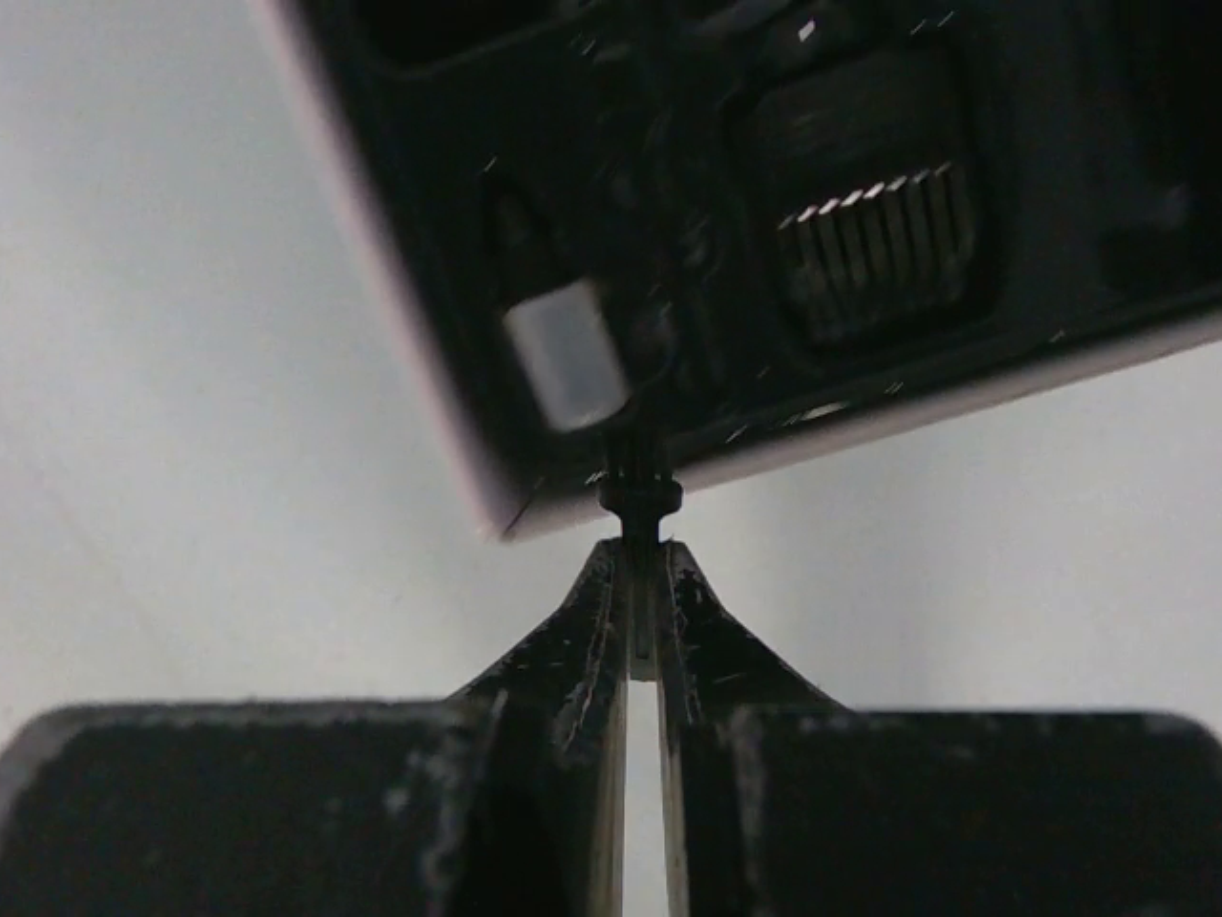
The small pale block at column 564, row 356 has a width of 2.2cm.
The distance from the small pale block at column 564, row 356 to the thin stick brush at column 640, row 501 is 6.2cm.
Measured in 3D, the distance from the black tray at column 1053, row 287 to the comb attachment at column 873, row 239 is 4.0cm.
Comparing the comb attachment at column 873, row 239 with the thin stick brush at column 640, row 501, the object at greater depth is the comb attachment.
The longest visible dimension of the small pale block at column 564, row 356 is 3.2cm.
